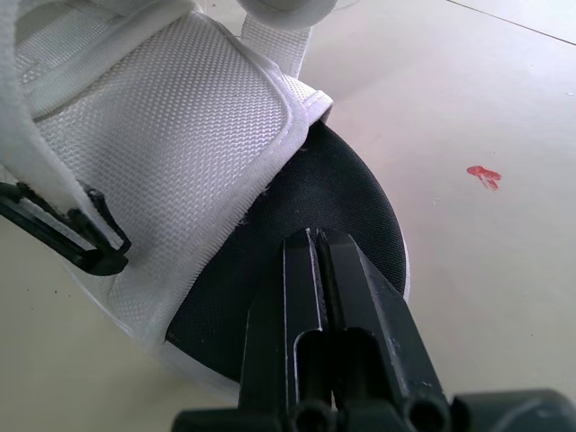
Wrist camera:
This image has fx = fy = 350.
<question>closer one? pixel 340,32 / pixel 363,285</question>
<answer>pixel 363,285</answer>
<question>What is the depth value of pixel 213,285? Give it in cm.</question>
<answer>9.2 centimetres</answer>
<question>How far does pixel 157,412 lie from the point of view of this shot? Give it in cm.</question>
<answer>8.3 centimetres</answer>
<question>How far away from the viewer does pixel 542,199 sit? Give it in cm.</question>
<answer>12.2 centimetres</answer>
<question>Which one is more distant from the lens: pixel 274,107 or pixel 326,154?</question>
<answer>pixel 326,154</answer>
